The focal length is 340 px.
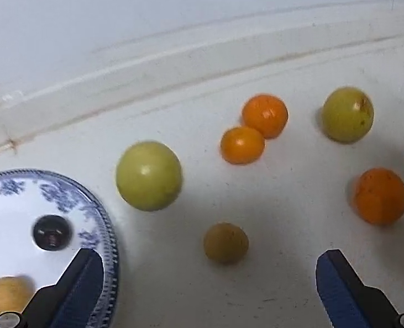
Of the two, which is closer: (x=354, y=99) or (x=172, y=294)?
(x=172, y=294)

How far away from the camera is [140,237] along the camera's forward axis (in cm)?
22.9

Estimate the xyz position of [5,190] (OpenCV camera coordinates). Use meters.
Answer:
(-0.170, 0.023, 0.258)

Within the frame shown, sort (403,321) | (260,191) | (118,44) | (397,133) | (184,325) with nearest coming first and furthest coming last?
(403,321) < (184,325) < (260,191) < (397,133) < (118,44)

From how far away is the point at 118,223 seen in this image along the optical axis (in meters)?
0.240

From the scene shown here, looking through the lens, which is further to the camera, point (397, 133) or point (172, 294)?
point (397, 133)

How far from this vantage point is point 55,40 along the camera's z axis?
295mm

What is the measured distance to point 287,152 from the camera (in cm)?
28.3

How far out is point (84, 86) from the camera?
1.070ft

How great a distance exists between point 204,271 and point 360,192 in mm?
117

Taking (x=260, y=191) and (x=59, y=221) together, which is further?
(x=260, y=191)

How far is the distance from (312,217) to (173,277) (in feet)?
0.346

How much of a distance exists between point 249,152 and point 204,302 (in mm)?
122

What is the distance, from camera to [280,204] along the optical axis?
0.243m

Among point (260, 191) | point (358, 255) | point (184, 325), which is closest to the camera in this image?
point (184, 325)

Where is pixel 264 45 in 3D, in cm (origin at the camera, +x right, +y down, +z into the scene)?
(7.5, -14.3, 38.9)

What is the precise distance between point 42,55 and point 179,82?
15.2 centimetres

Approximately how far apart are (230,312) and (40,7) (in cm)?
29.9

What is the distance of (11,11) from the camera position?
0.842ft

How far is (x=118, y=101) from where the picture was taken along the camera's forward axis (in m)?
0.351

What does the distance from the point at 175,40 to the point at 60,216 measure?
225 millimetres

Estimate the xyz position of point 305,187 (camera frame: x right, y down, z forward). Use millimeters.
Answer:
(80, 18, 253)

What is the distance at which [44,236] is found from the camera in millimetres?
209
